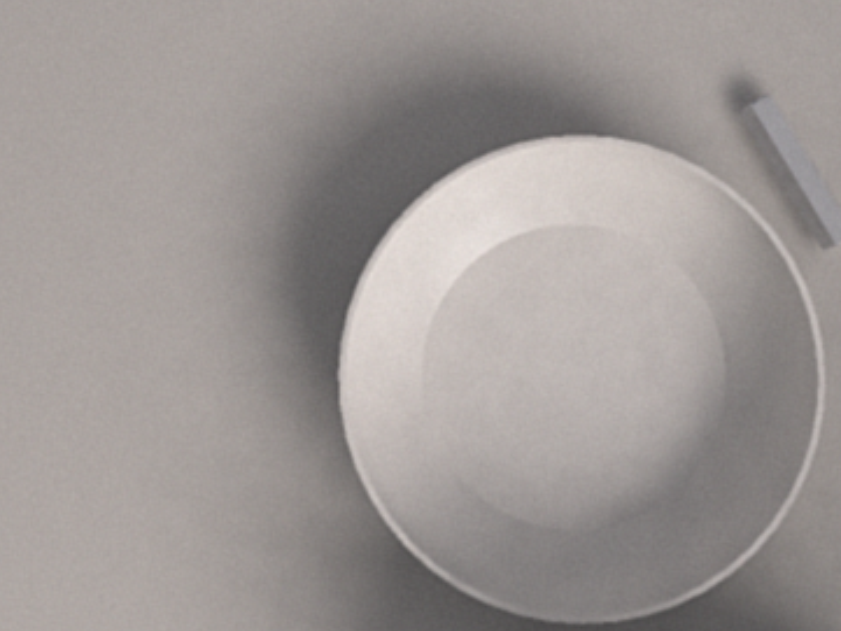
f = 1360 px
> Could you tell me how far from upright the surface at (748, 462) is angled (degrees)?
48
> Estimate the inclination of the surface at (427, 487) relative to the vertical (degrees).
52
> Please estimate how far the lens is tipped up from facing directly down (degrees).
3
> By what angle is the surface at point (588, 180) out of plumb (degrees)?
45
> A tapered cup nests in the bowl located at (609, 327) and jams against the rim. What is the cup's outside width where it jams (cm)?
10.4
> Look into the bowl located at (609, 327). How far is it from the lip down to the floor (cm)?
2.3
